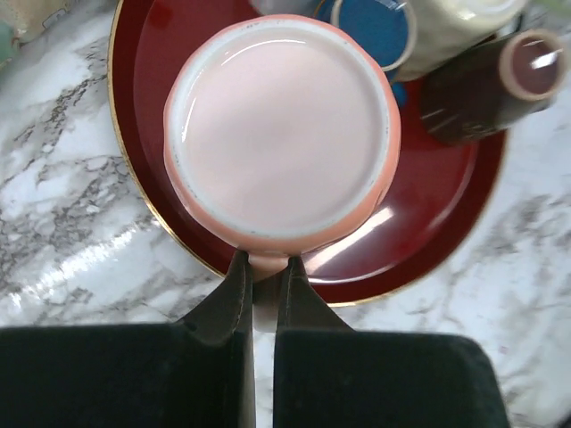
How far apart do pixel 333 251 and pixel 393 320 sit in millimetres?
83

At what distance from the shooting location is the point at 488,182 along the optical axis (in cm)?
28.8

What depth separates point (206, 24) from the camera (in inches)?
9.56

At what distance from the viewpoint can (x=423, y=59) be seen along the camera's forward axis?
9.59 inches

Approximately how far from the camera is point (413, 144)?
28.8cm

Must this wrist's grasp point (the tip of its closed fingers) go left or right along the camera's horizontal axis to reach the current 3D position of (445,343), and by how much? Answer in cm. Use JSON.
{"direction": "right", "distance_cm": 2.2}

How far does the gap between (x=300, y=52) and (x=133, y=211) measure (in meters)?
0.17

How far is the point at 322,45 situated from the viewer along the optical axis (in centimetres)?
11.1

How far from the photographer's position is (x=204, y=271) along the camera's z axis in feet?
0.83

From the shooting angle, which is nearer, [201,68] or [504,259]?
[201,68]

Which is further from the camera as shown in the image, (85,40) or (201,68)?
(85,40)

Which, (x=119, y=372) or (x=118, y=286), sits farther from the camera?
(x=118, y=286)

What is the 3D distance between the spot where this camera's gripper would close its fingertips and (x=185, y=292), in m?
0.13

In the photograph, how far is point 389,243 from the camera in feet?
0.94

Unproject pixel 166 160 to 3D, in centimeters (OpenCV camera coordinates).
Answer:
(-4.0, -1.9, 11.5)

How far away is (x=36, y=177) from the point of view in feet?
0.73

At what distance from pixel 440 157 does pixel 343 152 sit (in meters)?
0.22

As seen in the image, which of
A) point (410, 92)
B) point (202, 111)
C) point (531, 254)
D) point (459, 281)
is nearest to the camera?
point (202, 111)

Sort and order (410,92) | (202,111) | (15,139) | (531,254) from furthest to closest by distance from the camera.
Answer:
1. (531,254)
2. (410,92)
3. (15,139)
4. (202,111)

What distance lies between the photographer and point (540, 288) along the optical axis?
336mm

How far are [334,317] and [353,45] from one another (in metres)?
0.09

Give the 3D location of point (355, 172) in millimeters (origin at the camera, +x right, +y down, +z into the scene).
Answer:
(21, -14, 111)

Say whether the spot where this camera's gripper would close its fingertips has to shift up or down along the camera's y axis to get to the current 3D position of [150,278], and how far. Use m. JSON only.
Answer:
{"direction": "down", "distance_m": 0.023}

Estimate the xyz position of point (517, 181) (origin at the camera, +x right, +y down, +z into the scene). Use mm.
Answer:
(214, -34, 323)

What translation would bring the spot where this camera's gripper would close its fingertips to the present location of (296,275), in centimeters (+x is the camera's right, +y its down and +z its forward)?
(0.9, 0.0, -3.5)

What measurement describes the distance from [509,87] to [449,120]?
56 millimetres

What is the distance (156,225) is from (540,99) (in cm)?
25.7
